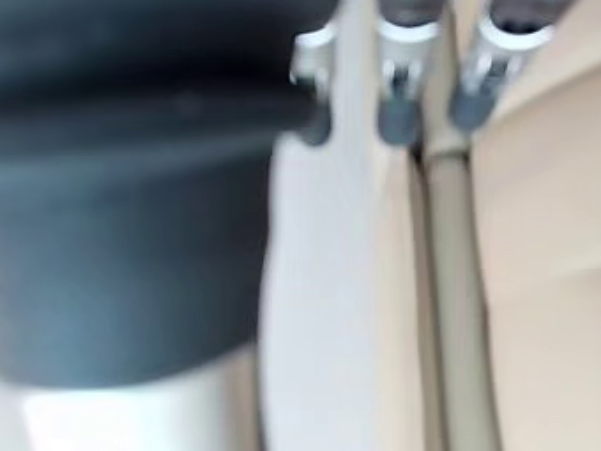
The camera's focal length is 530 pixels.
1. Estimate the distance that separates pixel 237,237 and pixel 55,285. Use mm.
25 millimetres
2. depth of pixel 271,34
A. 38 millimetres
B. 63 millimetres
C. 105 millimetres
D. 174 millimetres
B. 63 millimetres
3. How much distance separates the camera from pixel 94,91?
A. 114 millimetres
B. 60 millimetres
B. 60 millimetres
